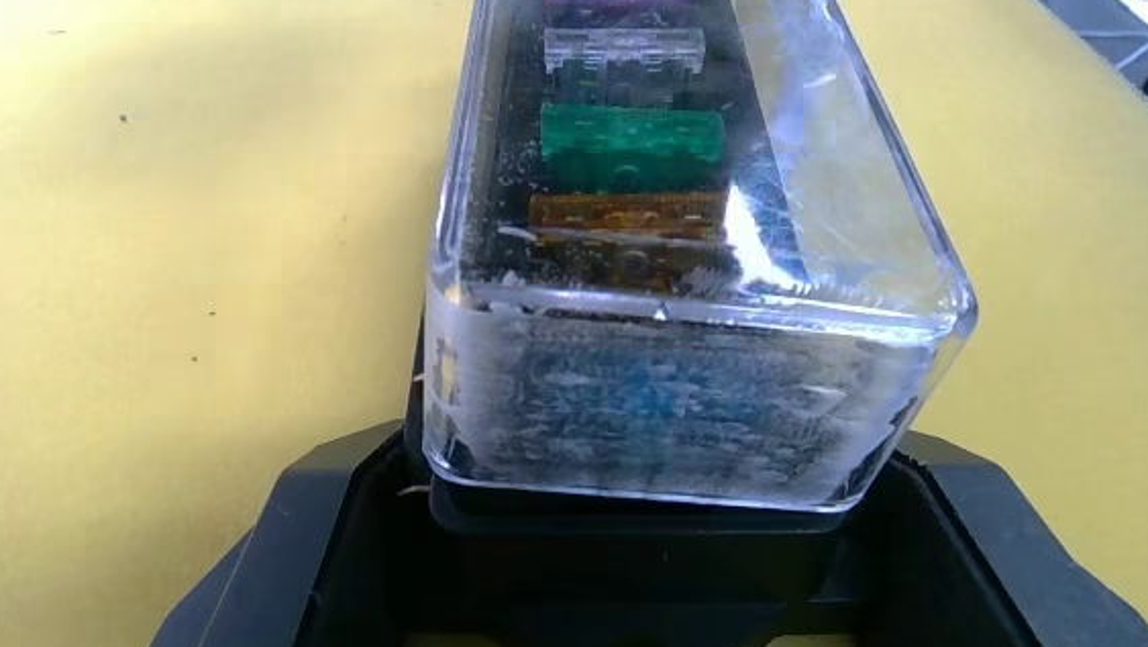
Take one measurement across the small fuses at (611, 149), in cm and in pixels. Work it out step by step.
Real span ≈ 1.7 cm
Endpoints: (541, 146), (722, 155)
Span in the image = √((722 − 541)² + (155 − 146)²) = 181 px
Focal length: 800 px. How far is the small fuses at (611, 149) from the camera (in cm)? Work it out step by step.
Distance from the camera = focal length × real span / span in the image = 800 × 1.7 / 181 = 7.5 cm
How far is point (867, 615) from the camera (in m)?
0.08
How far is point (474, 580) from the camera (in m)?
0.08
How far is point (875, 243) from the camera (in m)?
0.06
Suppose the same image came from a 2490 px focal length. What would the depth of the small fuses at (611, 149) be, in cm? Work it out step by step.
Distance from the camera = focal length × real span / span in the image = 2490 × 1.7 / 181 = 23.4 cm
